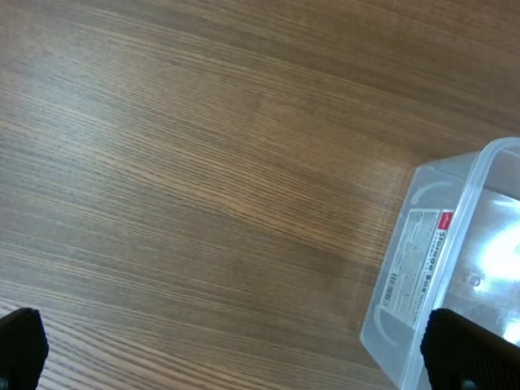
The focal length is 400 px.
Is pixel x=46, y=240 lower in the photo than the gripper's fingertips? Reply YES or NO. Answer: NO
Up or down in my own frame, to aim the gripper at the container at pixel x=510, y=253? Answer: down
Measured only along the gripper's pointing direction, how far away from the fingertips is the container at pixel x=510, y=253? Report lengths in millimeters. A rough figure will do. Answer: about 218 millimeters
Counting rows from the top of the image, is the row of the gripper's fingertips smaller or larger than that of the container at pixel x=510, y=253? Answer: larger
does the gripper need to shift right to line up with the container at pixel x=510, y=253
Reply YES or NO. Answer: YES
